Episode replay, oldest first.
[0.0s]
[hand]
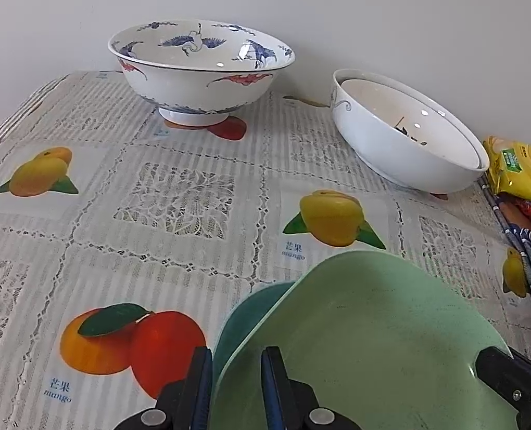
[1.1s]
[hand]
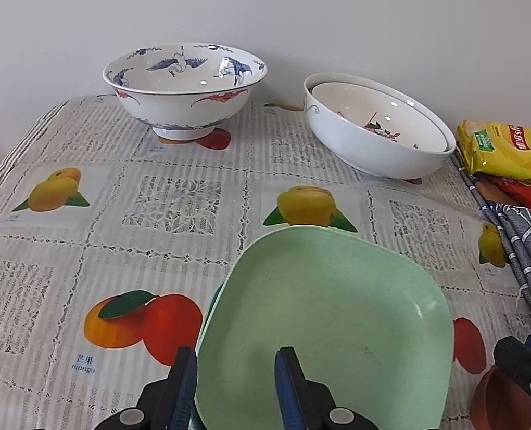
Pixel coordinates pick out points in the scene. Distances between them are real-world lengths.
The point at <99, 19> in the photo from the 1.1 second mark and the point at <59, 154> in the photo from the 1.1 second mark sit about 22.5cm from each other.
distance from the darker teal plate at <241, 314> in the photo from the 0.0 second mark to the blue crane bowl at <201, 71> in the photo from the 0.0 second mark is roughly 18.2cm
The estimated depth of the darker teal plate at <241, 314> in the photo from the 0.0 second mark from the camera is 14.1cm.
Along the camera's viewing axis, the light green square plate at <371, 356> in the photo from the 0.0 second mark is 14.4cm out.
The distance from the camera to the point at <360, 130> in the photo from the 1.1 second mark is 29.8cm.
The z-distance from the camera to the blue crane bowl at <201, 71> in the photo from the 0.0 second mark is 22.4cm.
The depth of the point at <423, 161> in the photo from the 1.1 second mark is 30.5cm.
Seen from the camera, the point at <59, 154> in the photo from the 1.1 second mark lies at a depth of 31.6cm.
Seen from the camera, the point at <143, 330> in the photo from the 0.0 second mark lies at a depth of 16.1cm.
